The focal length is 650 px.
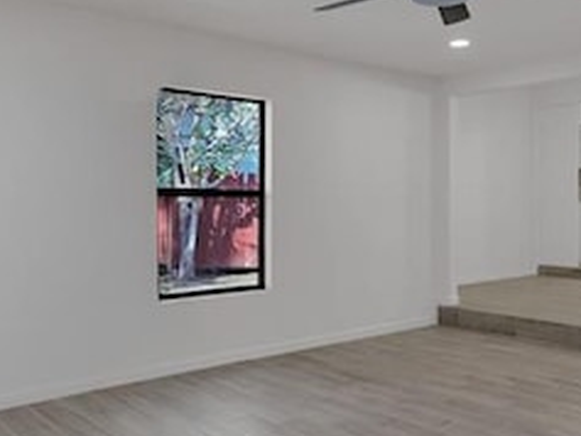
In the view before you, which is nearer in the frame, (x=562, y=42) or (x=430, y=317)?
(x=562, y=42)

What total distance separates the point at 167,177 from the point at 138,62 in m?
0.87

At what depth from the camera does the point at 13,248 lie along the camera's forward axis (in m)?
4.08

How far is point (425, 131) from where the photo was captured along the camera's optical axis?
6.75 meters

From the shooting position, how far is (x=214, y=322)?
5.09m

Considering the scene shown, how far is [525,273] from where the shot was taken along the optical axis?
30.1ft

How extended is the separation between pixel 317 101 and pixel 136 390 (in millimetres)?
2854

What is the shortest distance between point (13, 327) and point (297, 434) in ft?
6.20

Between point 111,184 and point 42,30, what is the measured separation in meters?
1.10

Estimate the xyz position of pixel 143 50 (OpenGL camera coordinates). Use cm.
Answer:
(-105, 121, -462)

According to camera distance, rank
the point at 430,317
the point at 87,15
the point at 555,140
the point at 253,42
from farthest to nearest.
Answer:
1. the point at 555,140
2. the point at 430,317
3. the point at 253,42
4. the point at 87,15

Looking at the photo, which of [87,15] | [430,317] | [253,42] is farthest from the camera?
[430,317]

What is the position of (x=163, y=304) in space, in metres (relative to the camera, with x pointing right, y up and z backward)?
(-0.93, -0.62, -4.80)

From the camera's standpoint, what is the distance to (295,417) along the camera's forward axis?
3.90 metres

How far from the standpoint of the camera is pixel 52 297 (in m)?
4.24

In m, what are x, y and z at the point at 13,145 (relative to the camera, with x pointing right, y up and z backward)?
(-1.74, 0.46, -4.06)

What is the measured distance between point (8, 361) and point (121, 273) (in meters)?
0.90

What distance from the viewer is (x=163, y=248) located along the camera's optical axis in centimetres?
488

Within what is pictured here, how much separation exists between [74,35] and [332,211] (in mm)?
2675

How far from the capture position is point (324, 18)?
14.9 ft

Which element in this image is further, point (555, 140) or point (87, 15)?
point (555, 140)

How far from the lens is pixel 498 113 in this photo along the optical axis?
28.4ft

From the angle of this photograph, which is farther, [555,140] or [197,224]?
[555,140]
